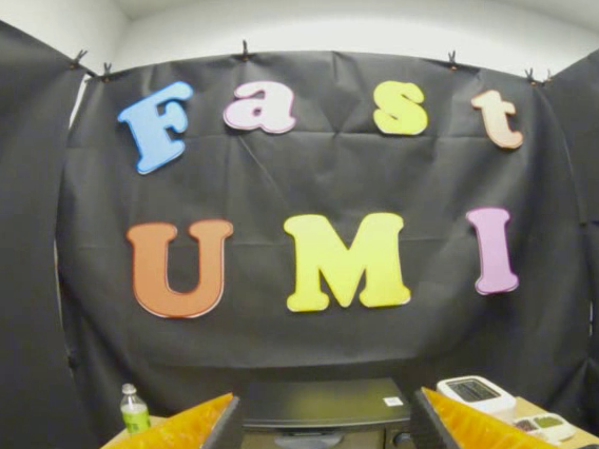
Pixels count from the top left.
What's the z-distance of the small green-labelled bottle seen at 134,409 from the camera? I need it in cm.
Around 55.8 centimetres.
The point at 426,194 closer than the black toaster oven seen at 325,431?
No.
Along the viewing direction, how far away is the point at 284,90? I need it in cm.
The point at 284,90 sits about 112.8 centimetres away.
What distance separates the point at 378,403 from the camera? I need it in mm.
I'd estimate 522 millimetres.
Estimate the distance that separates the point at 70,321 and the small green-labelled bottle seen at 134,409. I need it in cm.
roughly 50.1 centimetres
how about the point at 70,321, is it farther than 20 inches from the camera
Yes.
